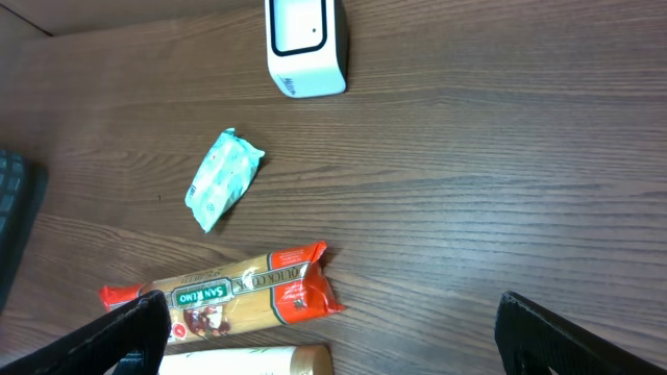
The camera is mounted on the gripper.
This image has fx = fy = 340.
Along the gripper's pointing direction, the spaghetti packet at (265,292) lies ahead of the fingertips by 8.1 inches.
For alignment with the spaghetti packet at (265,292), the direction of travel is left.
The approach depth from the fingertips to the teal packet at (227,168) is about 13.1 inches.
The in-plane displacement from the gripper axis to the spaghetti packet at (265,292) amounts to 2.8 inches left and 7.0 inches down.
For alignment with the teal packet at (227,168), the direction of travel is left.
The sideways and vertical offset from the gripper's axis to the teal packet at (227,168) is 5.3 inches left and 3.5 inches down.
